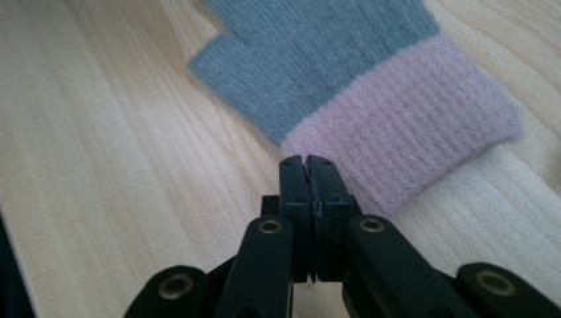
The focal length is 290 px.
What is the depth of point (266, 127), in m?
0.128
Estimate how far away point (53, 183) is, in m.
0.148
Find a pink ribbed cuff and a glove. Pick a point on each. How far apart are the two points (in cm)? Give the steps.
Pink ribbed cuff: pixel (421, 113), depth ≈ 11.0 cm
Glove: pixel (343, 73), depth ≈ 12.3 cm
Difference across the image ≈ 3.3 cm
Depth difference = 12.3 - 11.0 = 1.3 cm
Total distance = √(difference across the image² + depth difference²) = √(3.3² + 1.3²) = 3.5 cm
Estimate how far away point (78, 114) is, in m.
0.155
